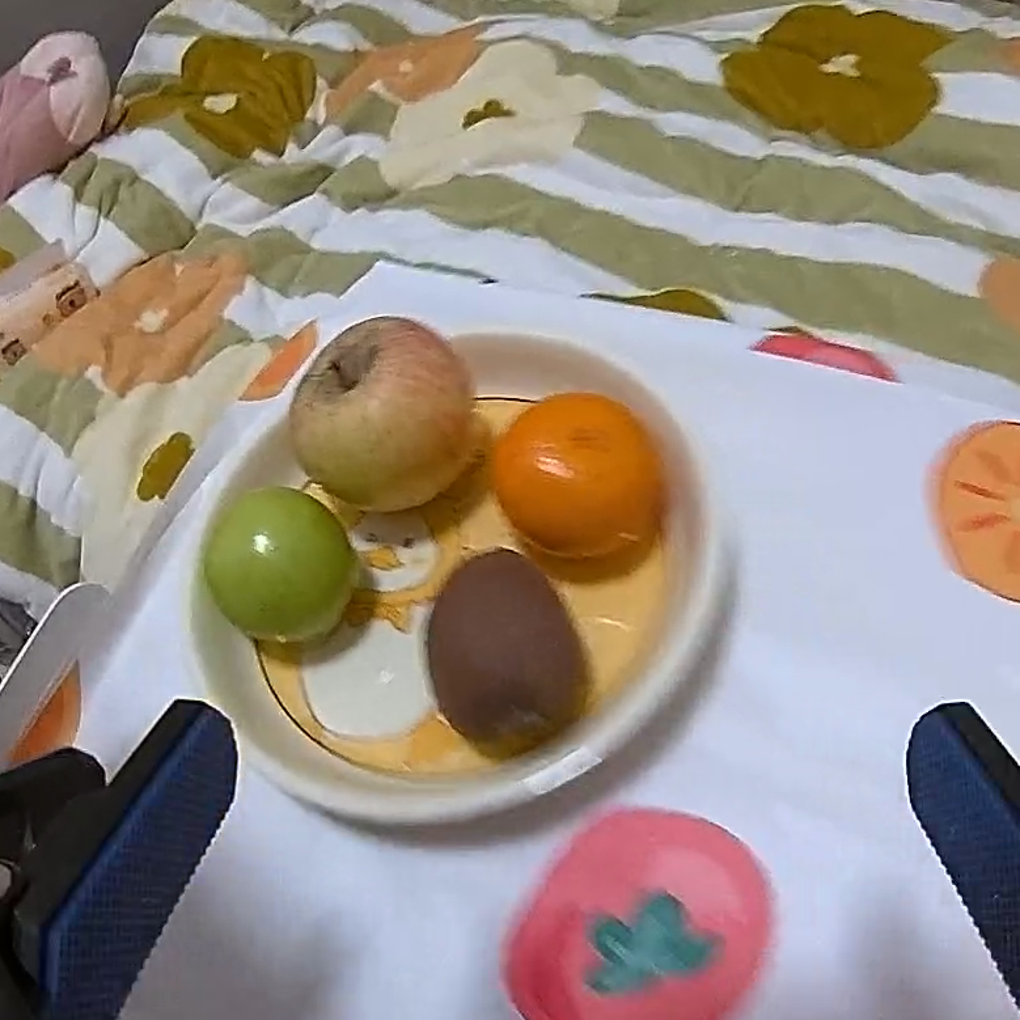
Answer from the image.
Operator: To set a sponge in the opposite half of the image from the part of the cream plate located at (701, 557), should the robot put it in the left or right half?
Robot: left
Operator: If I pad the canvas so the green apple located at (278, 563) ends up centred, which side needs the extra padding, right or left?
Robot: left
Operator: If the two objects were slid sideways until they lined up along the camera's line of sight, which would be blocked from view, the small patterned packet located at (26, 308) or the red-yellow apple located at (382, 413)?
Robot: the small patterned packet
Operator: A gripper starting at the camera moves straight at a fixed speed. Which of the orange located at (579, 474) or the small patterned packet located at (26, 308) takes more time to reach?
Robot: the small patterned packet
Operator: If the green apple located at (278, 563) and the brown kiwi exchange spots in this image, where does the green apple located at (278, 563) sit relative to the brown kiwi, left or right?
Robot: right
